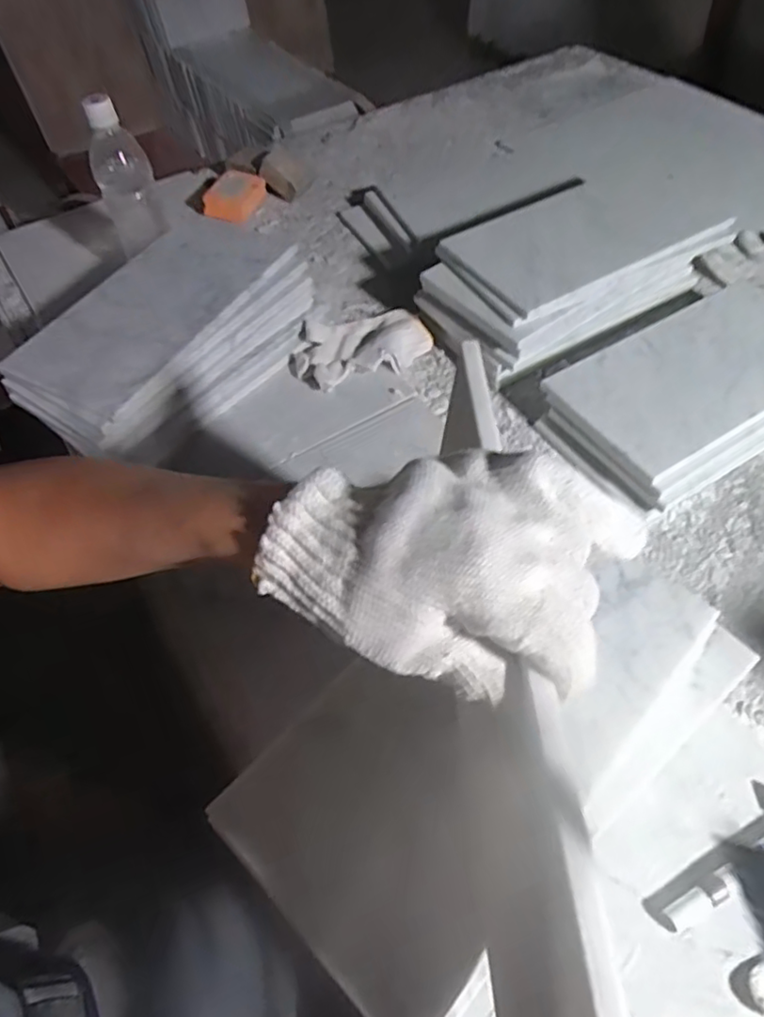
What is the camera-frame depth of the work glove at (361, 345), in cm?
70.0
